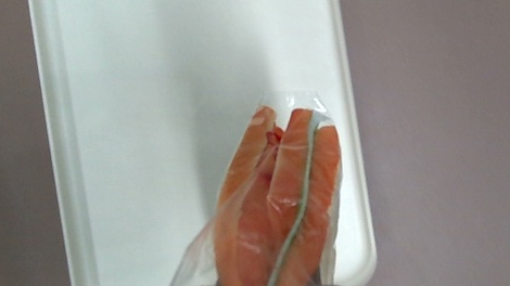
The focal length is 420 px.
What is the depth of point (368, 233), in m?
0.375
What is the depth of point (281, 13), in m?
0.375
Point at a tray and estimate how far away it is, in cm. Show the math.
Pixel: (158, 24)
Opposite edges: (46, 117), (350, 71)
Apparent size = sqrt((350 - 46)^2 + (117 - 71)^2) = 307 px
Physical size: about 27.5 cm
Depth = focal length * physical size / apparent size = 420 * 27.5 / 307 = 37.6 cm
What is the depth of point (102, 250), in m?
0.371
